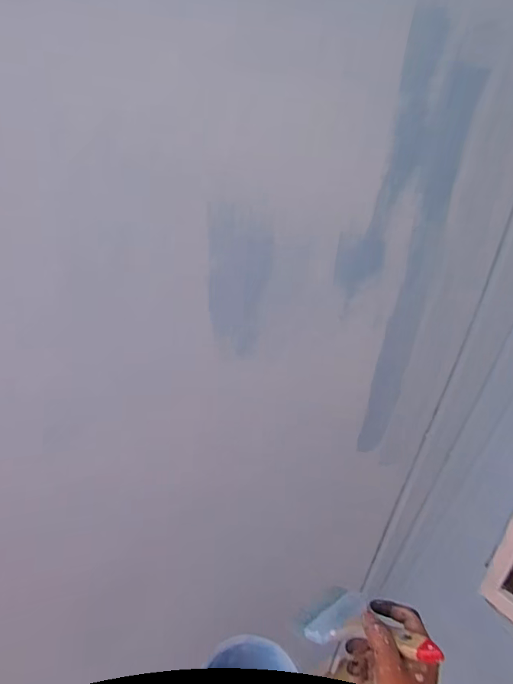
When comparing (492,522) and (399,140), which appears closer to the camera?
(399,140)

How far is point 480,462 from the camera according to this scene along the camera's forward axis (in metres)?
1.01

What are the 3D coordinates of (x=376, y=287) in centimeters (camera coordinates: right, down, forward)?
(17.8, -8.1, 66.9)

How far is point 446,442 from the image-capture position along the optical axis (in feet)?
3.30

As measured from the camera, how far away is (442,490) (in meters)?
1.07

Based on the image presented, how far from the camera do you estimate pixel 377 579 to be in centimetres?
117.0

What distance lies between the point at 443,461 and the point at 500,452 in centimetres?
12.0

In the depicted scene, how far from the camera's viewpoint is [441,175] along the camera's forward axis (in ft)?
2.08

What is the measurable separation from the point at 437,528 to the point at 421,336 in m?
0.56

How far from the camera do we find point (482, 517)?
1.09 metres

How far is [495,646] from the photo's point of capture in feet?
3.74

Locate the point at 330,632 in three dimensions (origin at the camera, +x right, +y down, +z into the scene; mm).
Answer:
(89, 349, 543)

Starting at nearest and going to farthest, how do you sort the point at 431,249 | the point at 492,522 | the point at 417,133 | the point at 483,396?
the point at 417,133, the point at 431,249, the point at 483,396, the point at 492,522

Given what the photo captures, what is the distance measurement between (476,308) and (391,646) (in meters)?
0.62

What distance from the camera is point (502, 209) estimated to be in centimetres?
80.2

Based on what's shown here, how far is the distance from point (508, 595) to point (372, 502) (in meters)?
0.42

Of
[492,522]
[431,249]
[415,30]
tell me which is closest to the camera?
[415,30]

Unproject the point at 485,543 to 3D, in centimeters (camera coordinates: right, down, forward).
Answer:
(56.6, 50.0, 111.9)

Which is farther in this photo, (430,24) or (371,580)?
(371,580)

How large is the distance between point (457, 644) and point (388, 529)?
375 millimetres

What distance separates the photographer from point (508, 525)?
3.513ft

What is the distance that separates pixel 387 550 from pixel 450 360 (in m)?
0.53
